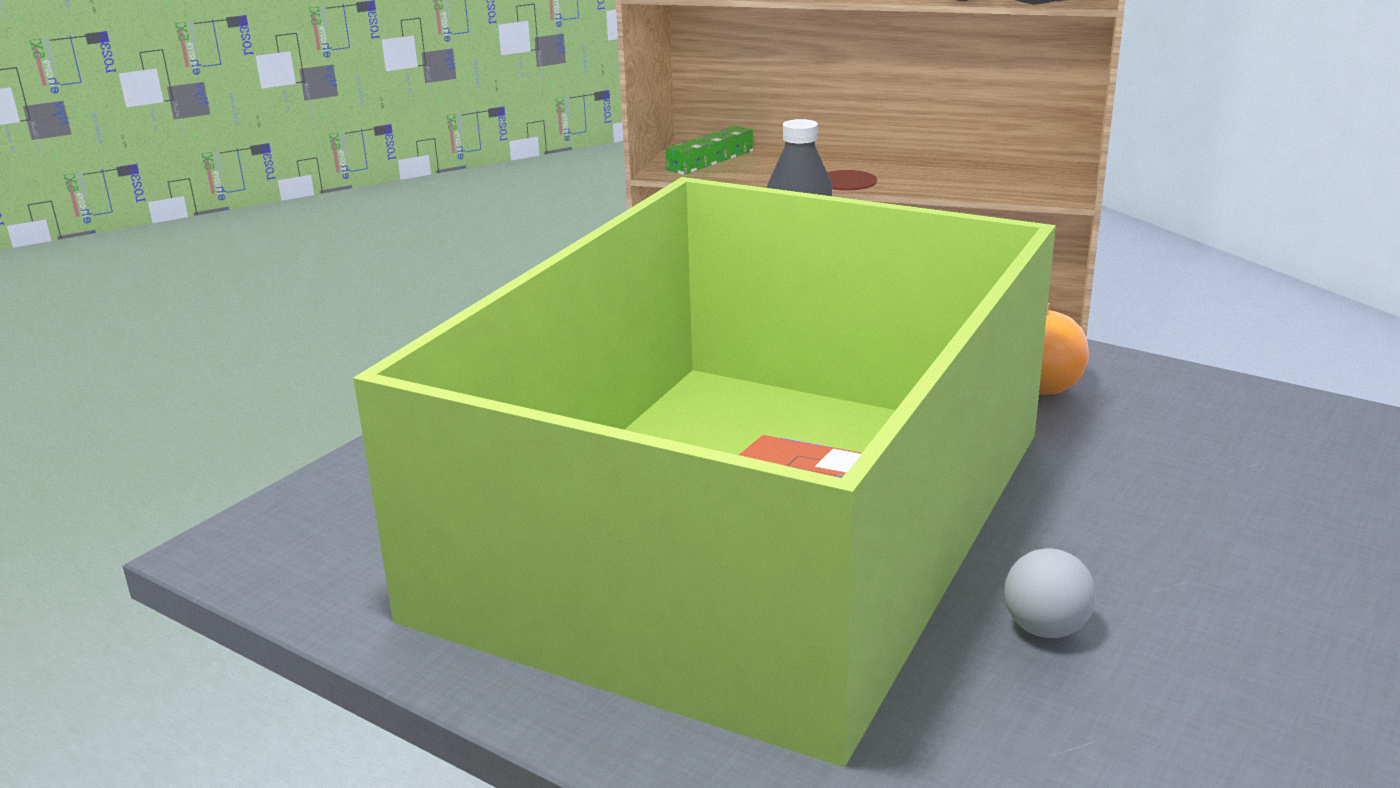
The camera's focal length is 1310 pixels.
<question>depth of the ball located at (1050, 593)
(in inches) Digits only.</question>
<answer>29.8</answer>
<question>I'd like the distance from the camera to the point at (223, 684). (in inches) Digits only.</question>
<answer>81.9</answer>
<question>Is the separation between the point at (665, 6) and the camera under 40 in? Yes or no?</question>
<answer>No</answer>
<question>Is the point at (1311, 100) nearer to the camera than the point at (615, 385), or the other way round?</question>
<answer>point at (615, 385)</answer>
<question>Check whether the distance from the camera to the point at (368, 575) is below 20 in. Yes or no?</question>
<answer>No</answer>
